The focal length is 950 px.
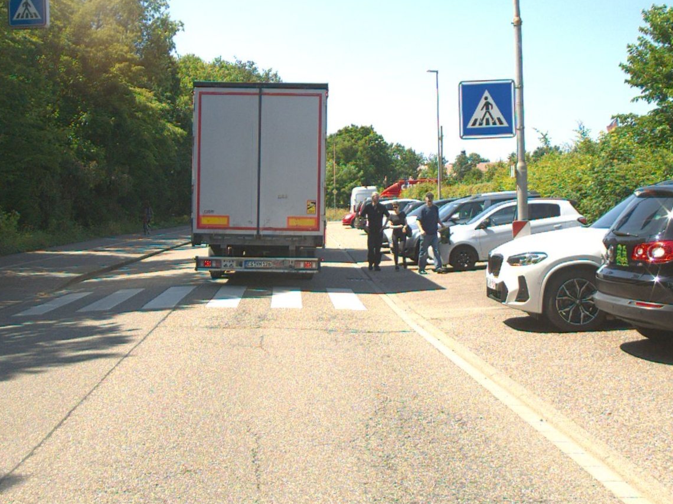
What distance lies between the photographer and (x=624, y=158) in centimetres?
2516

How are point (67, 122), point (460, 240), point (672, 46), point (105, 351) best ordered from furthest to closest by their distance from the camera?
point (67, 122)
point (672, 46)
point (460, 240)
point (105, 351)

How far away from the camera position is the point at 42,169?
39.4 metres

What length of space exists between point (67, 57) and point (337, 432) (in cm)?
4210

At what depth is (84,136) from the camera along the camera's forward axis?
5227 cm

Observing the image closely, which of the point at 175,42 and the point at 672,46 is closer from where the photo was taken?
the point at 672,46

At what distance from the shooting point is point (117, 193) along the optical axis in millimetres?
51668

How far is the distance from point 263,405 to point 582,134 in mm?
26082

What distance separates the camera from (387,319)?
525 inches

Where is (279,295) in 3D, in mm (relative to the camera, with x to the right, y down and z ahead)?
(-983, 719, 16405)

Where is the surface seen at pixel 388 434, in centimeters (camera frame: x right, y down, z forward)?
(34, 116, 647)

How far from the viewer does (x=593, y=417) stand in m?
6.98

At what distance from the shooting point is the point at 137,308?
1468 centimetres

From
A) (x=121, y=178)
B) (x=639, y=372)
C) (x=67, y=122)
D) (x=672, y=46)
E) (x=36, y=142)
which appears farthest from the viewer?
(x=121, y=178)

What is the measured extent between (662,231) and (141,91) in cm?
5252

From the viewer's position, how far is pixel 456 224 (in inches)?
870

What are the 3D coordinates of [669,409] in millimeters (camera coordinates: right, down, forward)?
(2414, 1089, 7131)

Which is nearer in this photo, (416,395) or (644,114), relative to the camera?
(416,395)

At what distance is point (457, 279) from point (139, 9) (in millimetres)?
57081

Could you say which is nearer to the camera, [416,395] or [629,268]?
[416,395]

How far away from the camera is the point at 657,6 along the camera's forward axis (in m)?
37.1

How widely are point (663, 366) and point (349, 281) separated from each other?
37.4ft

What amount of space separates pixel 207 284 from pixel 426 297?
457 centimetres
